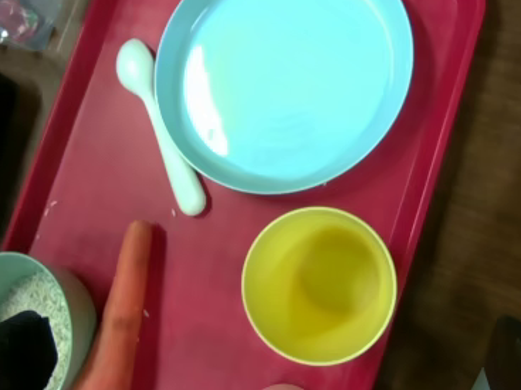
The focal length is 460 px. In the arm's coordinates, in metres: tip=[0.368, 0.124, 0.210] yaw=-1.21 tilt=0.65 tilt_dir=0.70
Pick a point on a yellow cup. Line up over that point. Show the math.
Yellow cup: at (321, 284)
Spot straight below the gripper: (347, 280)
Error right in the picture ≈ -0.016 m
Error up in the picture ≈ -0.003 m
Picture right, in the arm's axes = (cos(yaw), sin(yaw)) = (cos(-1.21), sin(-1.21)) = (0.353, -0.936)
Picture up, in the arm's axes = (-sin(yaw), cos(yaw)) = (0.936, 0.353)
Move = error right × picture right + error up × picture up = -0.016 × (0.353, -0.936) + (-0.003) × (0.936, 0.353) = (-0.008, 0.014) m
Target = tip + move = (0.368, 0.124) + (-0.008, 0.014) = (0.360, 0.138) m
Distance to move = √((-0.008)² + 0.014²) = 0.016 m
Lined up already (within 0.02 m)? 0.016 < 0.02, so yes
